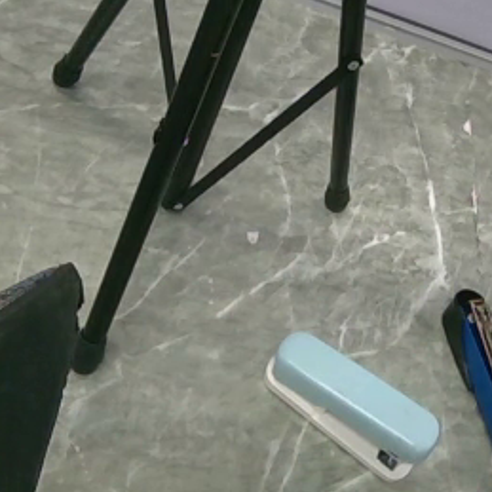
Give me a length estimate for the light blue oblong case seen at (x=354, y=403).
10.2 centimetres
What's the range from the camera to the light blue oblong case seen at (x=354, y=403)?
41.9 centimetres
